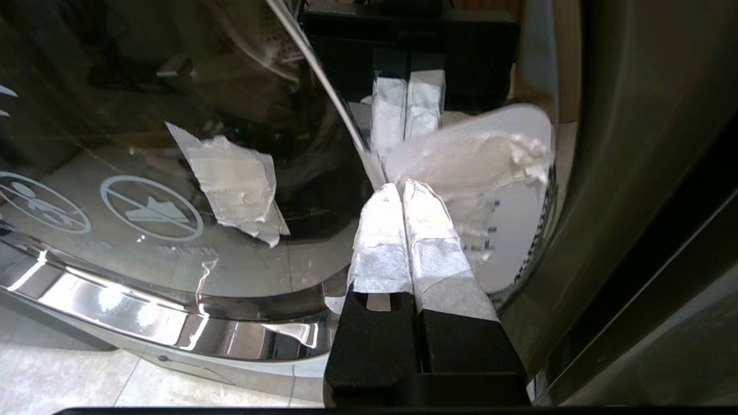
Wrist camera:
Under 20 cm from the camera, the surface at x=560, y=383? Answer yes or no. No.
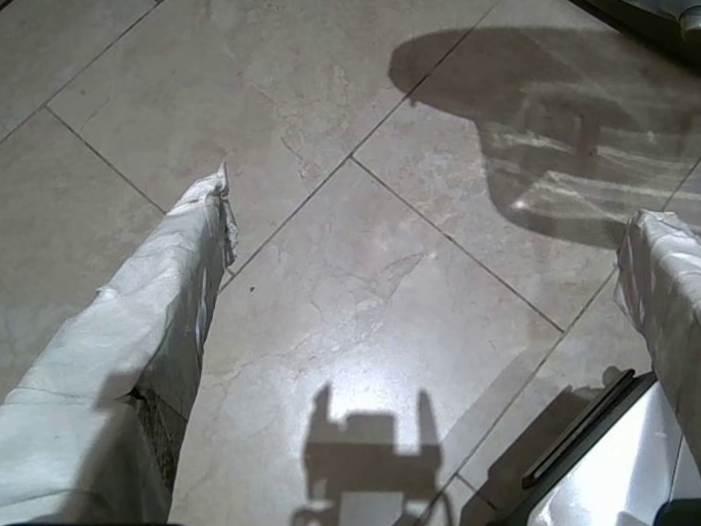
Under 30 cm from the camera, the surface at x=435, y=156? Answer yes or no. No.
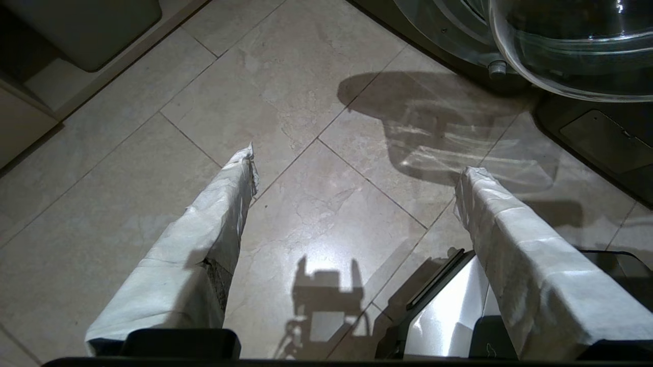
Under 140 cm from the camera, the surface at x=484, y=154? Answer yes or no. Yes.
